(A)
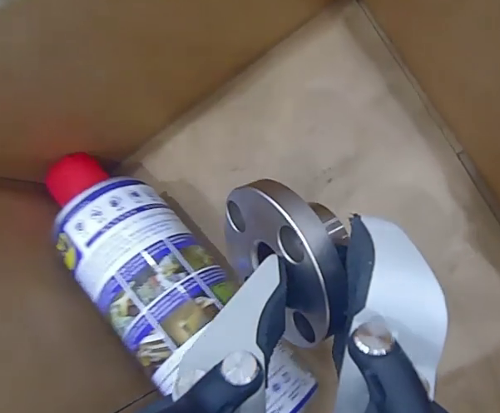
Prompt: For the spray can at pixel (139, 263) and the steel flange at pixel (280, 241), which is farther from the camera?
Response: The spray can.

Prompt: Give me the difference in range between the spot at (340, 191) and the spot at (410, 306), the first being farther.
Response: 13.9 cm.

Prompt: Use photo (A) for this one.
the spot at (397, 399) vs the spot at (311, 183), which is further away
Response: The spot at (311, 183).

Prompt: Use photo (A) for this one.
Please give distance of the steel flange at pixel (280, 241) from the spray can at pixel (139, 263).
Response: 9.7 cm.

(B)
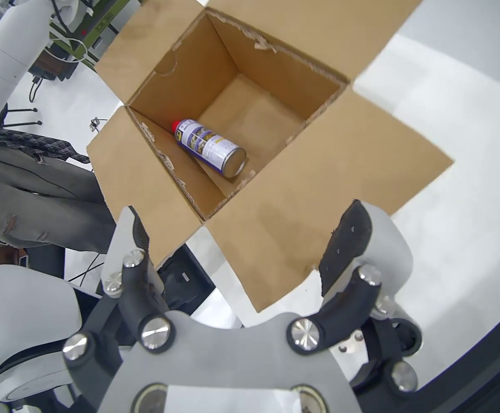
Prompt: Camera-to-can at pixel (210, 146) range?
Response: 37.1 cm.

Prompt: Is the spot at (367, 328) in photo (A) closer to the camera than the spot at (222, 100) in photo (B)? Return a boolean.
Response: True

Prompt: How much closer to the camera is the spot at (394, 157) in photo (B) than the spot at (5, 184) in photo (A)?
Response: 5.8 cm.

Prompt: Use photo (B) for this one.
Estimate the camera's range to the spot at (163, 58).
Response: 33.2 cm.

